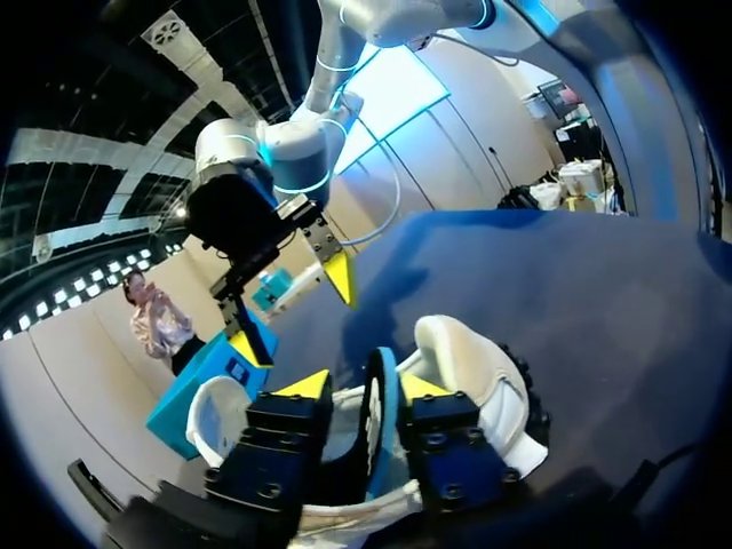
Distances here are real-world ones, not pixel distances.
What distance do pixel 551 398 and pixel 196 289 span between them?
114.68 inches

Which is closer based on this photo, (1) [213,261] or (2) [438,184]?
(2) [438,184]

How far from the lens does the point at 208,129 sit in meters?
0.261

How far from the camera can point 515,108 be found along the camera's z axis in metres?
1.710

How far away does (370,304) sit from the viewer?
0.488 m

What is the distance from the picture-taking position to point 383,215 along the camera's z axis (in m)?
2.014

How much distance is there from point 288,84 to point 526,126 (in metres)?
4.914

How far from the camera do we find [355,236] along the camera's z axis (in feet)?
6.908

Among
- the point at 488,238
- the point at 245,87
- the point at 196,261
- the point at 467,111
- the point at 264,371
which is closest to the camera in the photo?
the point at 488,238

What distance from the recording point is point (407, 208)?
2.102 meters

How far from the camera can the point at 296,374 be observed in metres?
0.427

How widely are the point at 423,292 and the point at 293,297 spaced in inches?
62.81

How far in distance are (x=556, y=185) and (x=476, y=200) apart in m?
0.850

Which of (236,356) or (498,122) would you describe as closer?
(236,356)

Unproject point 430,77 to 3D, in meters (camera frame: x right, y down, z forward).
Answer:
(0.416, -1.264, 1.068)

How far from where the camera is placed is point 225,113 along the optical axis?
11.851 feet

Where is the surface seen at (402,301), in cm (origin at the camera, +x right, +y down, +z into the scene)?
(6.6, 3.7, 41.4)

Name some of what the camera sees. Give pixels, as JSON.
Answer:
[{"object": "insole", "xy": [378, 402]}]
